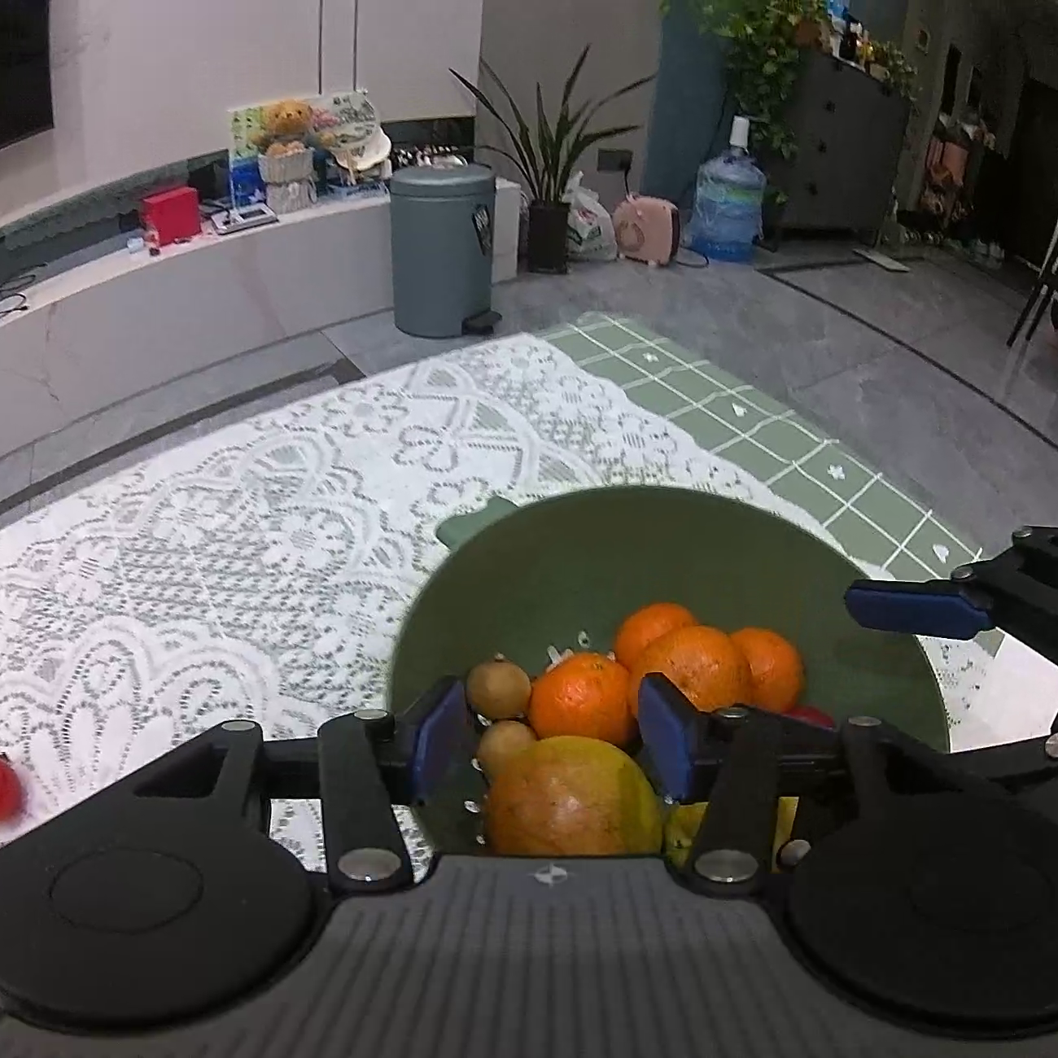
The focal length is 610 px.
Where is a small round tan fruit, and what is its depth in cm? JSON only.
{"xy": [499, 688], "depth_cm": 23.4}
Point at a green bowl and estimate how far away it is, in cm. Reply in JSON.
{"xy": [544, 574], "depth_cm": 26.2}
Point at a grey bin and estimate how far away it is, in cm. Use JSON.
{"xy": [440, 211], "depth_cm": 119.3}
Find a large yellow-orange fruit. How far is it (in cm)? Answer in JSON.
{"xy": [571, 795], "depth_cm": 18.5}
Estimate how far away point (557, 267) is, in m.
1.80
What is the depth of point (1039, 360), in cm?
199.1
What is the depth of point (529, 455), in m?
0.41
